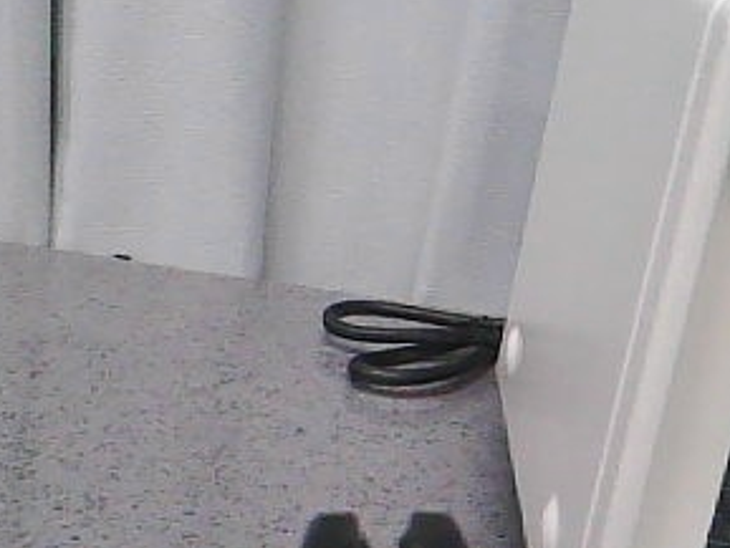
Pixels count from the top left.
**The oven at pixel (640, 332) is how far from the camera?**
about 27.8cm

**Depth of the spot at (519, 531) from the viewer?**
about 43.9cm

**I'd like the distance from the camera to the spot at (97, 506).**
about 41.7cm

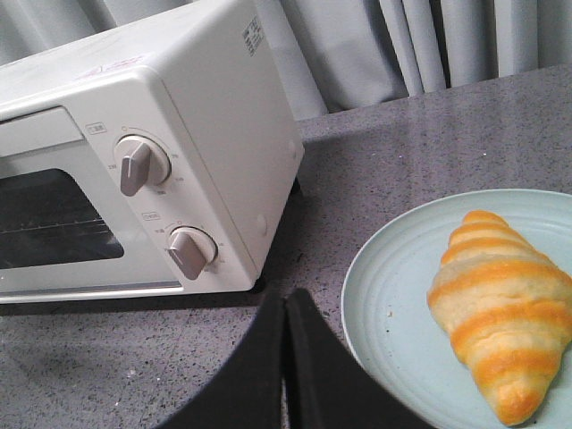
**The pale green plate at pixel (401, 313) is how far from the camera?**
about 30.6cm

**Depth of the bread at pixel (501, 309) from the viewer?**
about 23.8cm

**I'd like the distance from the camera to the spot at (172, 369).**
about 33.9cm

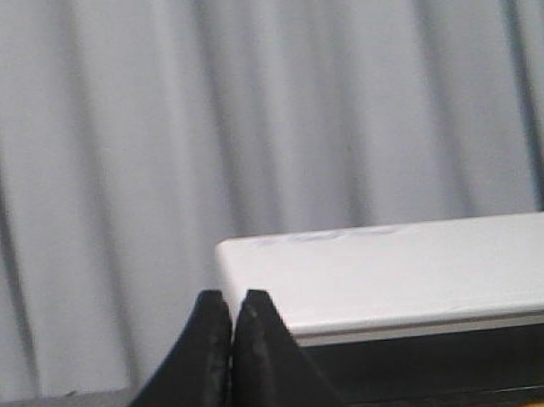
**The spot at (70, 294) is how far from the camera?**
about 68.2cm

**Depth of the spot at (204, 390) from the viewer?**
about 8.0cm

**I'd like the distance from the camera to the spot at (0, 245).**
about 66.7cm

